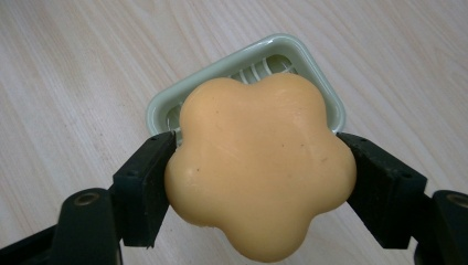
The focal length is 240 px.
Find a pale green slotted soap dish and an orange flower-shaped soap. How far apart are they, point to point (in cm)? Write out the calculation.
Pale green slotted soap dish: pixel (278, 54), depth ≈ 17.9 cm
Orange flower-shaped soap: pixel (261, 169), depth ≈ 7.1 cm
Offset in the image plane ≈ 7.3 cm
Depth offset = 17.9 - 7.1 = 10.8 cm
Distance = √(offset in the image plane² + depth offset²) = √(7.3² + 10.8²) = 13.0 cm
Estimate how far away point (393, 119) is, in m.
0.196
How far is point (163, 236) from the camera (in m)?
0.175
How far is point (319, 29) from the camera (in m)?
0.206
